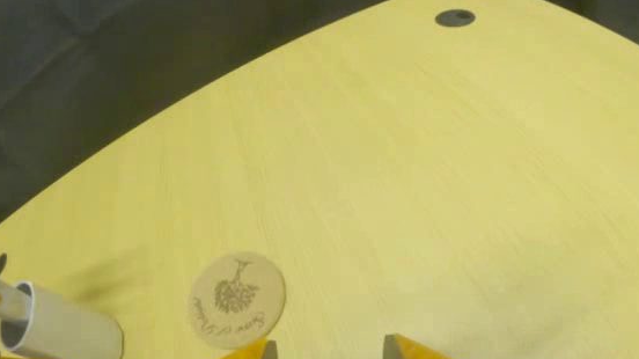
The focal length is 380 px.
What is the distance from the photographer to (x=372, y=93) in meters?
0.376

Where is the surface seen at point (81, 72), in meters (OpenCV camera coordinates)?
(-0.384, -0.208, 0.514)

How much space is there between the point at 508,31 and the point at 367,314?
0.379m

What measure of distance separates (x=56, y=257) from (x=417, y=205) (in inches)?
16.28

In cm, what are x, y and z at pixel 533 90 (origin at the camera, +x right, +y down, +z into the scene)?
(19.2, -9.5, 30.0)

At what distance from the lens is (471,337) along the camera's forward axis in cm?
18.9

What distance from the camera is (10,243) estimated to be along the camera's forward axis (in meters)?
0.454

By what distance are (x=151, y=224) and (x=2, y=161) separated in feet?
1.644

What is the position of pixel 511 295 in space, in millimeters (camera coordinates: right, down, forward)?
(115, 76, 197)

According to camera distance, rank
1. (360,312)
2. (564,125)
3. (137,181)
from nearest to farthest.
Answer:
(360,312)
(564,125)
(137,181)

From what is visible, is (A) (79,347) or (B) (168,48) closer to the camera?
(A) (79,347)

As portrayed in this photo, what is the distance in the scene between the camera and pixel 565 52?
1.049 feet

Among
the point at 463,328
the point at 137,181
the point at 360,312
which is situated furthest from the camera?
the point at 137,181

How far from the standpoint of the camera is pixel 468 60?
0.362 meters

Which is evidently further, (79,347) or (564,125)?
(564,125)

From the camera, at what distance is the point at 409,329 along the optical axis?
0.677ft

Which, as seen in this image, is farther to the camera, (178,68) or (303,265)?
(178,68)

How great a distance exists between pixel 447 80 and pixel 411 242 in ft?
0.656

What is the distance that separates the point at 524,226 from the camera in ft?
0.732

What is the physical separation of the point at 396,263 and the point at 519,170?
120 mm

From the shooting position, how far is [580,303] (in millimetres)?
174

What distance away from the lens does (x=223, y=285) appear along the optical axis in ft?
0.896

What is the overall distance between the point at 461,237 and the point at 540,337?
0.300ft
